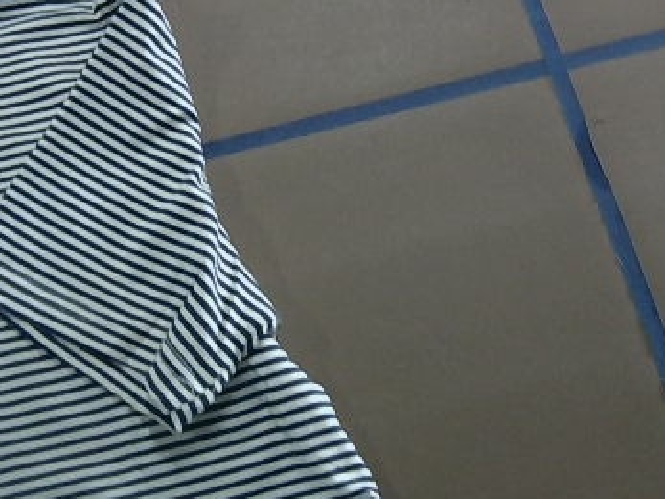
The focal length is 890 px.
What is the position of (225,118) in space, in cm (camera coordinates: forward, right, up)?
(48.0, -5.8, 7.1)

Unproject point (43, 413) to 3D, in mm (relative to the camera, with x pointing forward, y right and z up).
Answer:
(428, -142, -80)

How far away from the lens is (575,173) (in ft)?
1.534

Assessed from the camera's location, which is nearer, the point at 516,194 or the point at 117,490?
the point at 117,490

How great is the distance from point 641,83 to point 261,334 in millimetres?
244

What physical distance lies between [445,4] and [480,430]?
235 mm

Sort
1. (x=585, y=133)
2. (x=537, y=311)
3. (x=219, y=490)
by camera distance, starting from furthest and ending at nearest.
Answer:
(x=585, y=133) > (x=537, y=311) > (x=219, y=490)

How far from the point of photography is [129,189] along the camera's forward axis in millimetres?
462

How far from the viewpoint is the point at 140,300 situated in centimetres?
44.1

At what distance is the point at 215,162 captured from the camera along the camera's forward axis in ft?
1.548

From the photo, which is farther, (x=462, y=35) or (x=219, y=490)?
(x=462, y=35)

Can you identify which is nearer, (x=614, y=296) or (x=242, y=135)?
(x=614, y=296)

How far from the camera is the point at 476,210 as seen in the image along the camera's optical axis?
1.515 ft

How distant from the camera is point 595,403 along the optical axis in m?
0.431

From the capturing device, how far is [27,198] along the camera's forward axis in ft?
1.503

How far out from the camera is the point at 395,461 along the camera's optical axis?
423 mm

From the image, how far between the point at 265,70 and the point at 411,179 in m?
0.102

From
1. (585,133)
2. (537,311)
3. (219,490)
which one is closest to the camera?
(219,490)

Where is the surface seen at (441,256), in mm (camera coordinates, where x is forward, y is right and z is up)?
(454, 55, -3)

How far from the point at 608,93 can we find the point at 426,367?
0.589 feet

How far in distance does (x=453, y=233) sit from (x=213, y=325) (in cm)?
13.2

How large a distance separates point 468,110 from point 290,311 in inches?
5.71

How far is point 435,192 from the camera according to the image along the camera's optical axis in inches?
18.29
